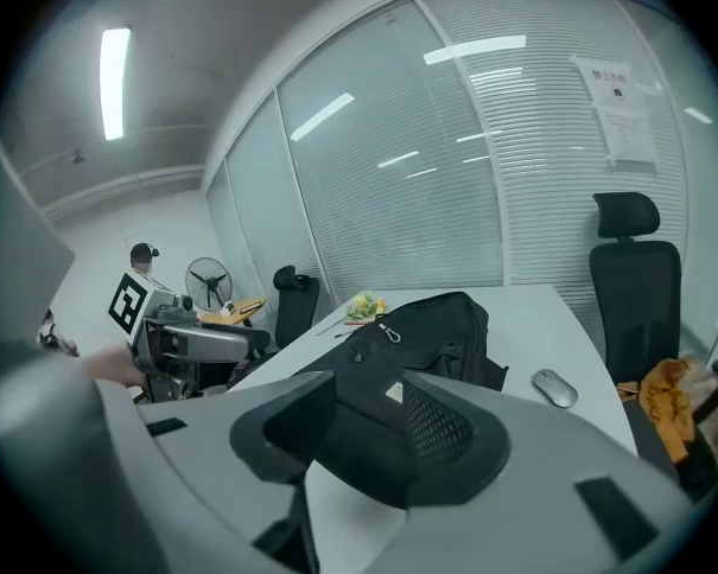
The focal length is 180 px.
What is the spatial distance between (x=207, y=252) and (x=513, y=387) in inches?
132.27

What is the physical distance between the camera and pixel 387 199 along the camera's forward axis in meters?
0.814

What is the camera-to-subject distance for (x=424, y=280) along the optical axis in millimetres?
874

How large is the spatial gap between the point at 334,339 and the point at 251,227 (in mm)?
1554

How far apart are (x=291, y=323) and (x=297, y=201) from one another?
0.837m

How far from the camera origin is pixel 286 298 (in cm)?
126.7

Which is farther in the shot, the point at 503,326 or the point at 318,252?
the point at 318,252

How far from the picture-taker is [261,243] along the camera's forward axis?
1578mm

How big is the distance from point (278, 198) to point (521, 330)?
1.580 meters

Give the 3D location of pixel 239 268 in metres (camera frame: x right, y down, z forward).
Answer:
(-1.586, -0.237, 2.134)

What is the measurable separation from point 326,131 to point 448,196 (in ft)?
2.499

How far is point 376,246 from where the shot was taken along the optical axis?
3.120 feet

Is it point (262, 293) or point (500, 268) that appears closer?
point (500, 268)

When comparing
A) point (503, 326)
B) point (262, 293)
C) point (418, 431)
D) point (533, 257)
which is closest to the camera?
point (418, 431)

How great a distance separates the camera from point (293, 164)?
3.352 feet

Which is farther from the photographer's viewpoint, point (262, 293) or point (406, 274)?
point (262, 293)

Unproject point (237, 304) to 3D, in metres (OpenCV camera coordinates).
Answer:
(-1.260, 0.182, 1.679)

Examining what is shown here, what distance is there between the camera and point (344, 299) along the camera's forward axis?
1252mm

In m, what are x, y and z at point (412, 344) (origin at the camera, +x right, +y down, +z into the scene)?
(0.112, 0.122, 0.359)

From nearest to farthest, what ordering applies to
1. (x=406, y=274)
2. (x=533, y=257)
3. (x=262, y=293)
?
1. (x=533, y=257)
2. (x=406, y=274)
3. (x=262, y=293)

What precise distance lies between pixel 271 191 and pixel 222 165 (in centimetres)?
112.7

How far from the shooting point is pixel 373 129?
693 mm

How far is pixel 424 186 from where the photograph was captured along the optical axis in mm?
698
